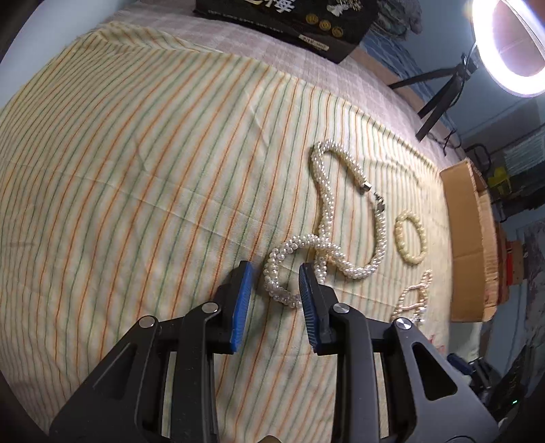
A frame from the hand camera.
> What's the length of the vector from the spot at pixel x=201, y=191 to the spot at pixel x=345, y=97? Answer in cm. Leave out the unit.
20.4
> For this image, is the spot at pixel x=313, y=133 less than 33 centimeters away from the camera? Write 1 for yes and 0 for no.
1
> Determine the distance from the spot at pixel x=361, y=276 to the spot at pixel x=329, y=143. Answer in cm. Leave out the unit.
11.5
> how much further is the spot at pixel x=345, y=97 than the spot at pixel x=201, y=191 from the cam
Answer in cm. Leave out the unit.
9.4
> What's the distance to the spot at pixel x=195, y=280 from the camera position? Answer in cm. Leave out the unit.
10.5
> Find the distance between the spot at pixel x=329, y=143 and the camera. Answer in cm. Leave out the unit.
17.3
